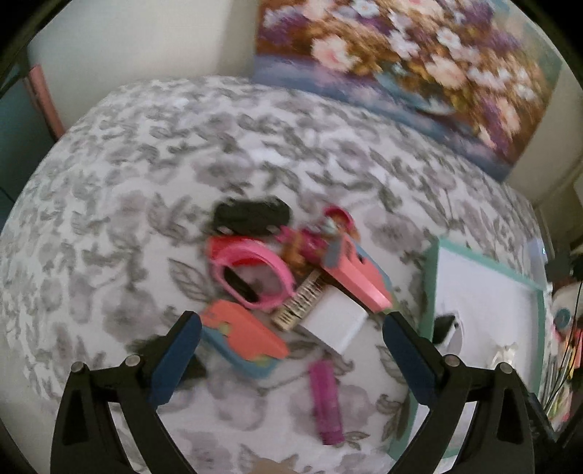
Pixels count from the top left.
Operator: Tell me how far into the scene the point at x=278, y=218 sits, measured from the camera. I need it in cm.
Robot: The depth is 20.4 cm.
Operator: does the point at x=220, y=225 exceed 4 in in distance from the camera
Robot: yes
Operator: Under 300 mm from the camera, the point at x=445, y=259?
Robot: yes
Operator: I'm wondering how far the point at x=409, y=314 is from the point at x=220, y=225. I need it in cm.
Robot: I'd say 20.2 cm.
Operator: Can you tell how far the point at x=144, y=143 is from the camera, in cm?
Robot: Depth: 27.1 cm.
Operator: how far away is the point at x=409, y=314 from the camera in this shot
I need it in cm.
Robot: Looks like 19.7 cm.
